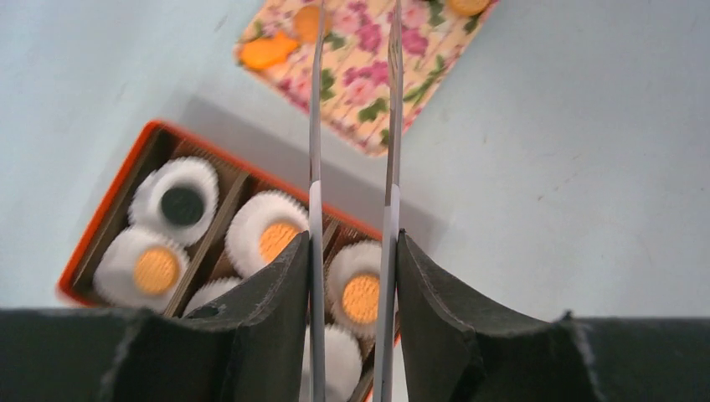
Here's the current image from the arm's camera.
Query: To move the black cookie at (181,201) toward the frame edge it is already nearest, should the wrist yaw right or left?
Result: Right.
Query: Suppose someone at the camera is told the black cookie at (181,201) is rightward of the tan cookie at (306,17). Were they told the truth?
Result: No.
